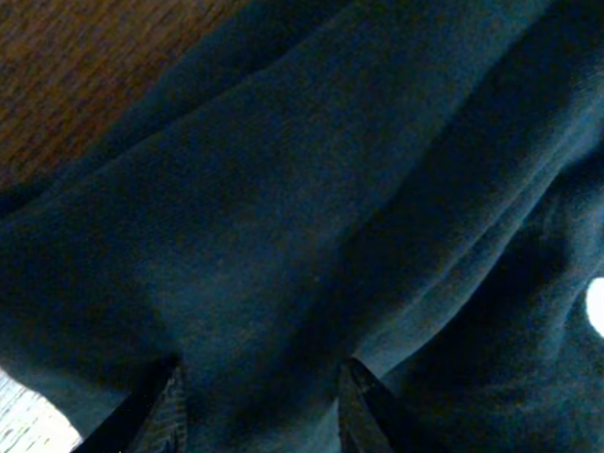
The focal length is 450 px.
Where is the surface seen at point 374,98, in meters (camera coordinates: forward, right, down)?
(0.100, 0.016, -0.028)

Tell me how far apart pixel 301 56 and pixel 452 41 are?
38 mm

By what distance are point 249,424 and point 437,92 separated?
9.2 centimetres

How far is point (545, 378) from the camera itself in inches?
5.70

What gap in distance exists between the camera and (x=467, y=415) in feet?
0.457

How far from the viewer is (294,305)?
0.108m

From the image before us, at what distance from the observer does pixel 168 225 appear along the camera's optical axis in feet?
0.280

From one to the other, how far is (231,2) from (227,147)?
0.094ft

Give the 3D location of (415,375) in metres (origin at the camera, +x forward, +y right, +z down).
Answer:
(0.140, 0.034, 0.046)

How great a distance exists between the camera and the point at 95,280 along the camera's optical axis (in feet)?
0.274

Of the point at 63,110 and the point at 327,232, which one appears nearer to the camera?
the point at 63,110

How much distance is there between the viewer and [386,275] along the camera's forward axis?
11.1cm

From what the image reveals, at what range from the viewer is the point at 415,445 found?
0.062 metres

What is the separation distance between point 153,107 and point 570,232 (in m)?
0.127

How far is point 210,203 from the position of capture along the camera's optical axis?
8.8cm

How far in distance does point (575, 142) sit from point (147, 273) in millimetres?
125

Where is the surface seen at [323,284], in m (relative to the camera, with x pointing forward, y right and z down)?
(0.110, 0.005, 0.014)

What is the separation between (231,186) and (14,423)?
0.269ft

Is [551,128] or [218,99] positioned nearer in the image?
[218,99]

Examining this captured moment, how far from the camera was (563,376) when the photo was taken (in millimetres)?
148
